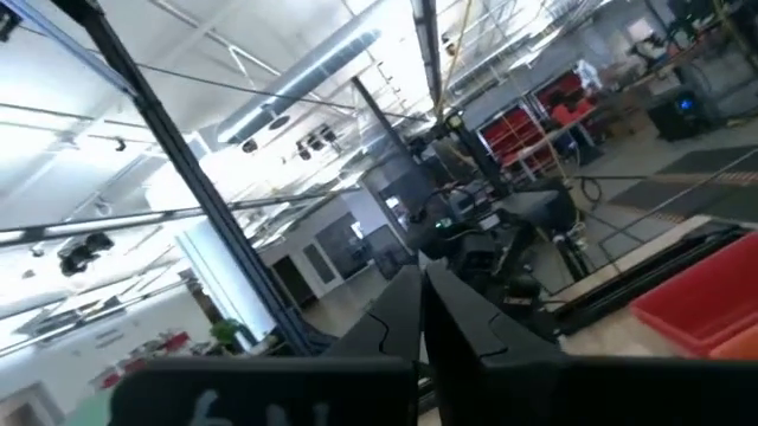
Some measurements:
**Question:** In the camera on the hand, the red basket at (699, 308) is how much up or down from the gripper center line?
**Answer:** Down 18.1 cm.

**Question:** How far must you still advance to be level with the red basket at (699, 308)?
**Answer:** 24.9 cm.

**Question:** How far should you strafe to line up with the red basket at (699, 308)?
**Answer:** Right 32.6 cm.

